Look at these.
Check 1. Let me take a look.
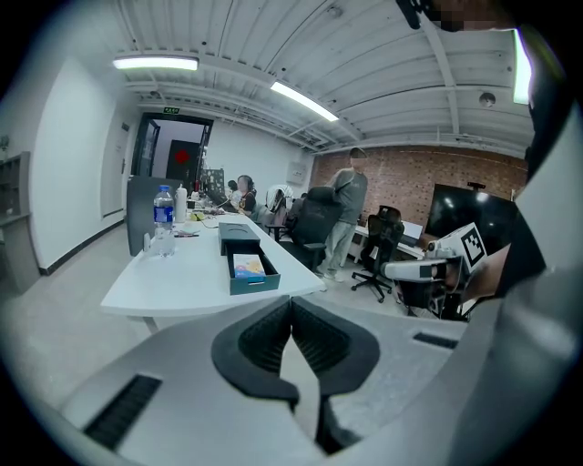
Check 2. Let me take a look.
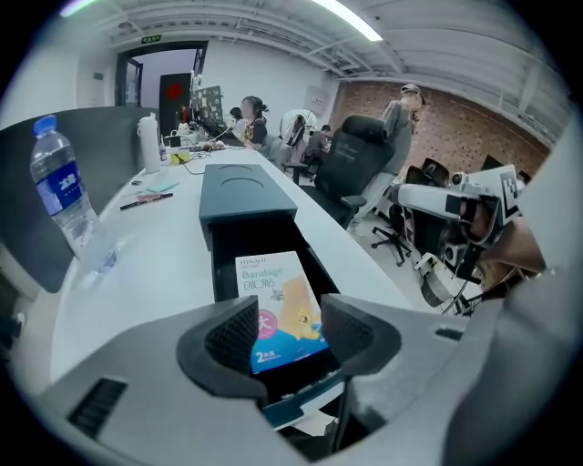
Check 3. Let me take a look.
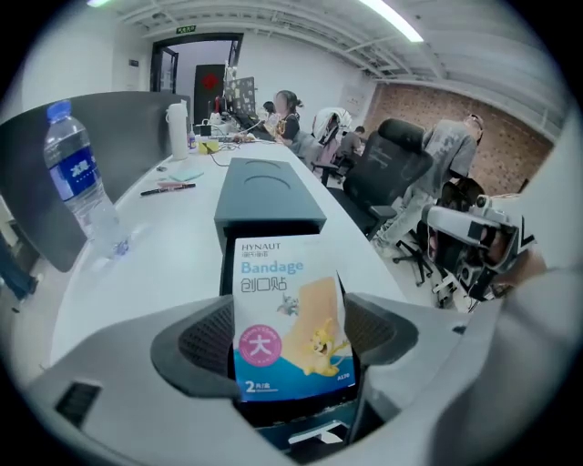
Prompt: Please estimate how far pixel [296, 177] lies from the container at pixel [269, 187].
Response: 0.08 m

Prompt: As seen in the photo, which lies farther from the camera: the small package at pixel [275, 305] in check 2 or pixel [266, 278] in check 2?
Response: Pixel [266, 278] in check 2

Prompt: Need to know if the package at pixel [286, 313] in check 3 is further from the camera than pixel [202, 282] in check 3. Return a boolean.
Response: False

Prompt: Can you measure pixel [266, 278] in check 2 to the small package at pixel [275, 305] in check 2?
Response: 0.03 m

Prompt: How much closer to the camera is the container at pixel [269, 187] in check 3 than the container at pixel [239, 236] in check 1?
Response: 0.30 m

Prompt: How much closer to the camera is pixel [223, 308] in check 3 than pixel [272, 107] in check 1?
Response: 2.16 m

